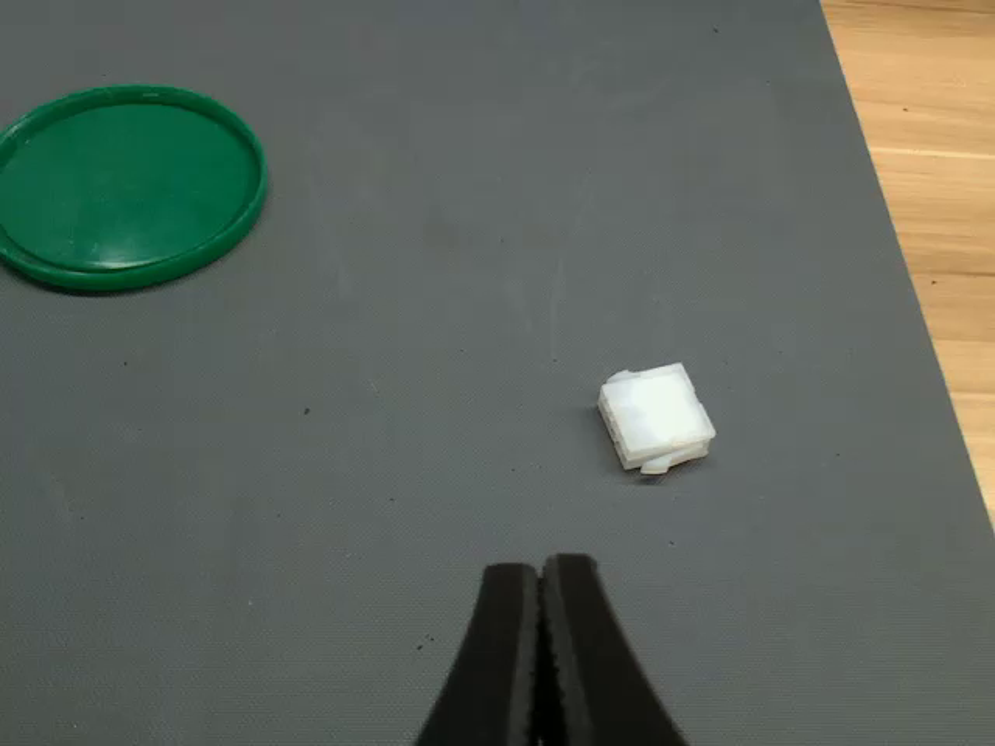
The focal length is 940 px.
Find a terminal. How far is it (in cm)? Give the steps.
Location: (658, 417)
Opposite edges: (635, 372), (676, 466)
Size in pixels = √((676 - 635)² + (466 - 372)²) = 103 px
Actual size ≈ 2.9 cm
Distance from the camera = focal length · actual size / size in pixels = 940 · 2.9 / 103 = 26.5 cm
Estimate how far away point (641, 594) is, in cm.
23.2
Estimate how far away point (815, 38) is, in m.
0.37
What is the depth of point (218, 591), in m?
0.23
